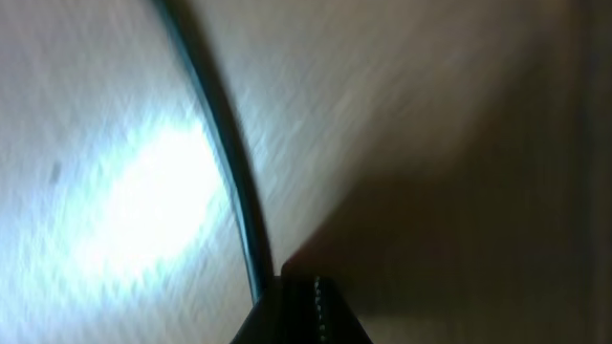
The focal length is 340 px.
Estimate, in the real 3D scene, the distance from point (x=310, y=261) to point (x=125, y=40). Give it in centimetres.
roughly 7.3 centimetres
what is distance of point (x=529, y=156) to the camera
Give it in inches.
The depth is 3.2 inches.
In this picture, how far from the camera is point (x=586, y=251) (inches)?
I'd estimate 3.4 inches.
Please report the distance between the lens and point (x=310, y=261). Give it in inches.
Close to 3.7 inches.
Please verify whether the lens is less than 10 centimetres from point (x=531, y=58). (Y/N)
Y
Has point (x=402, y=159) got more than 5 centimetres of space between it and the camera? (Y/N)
Y
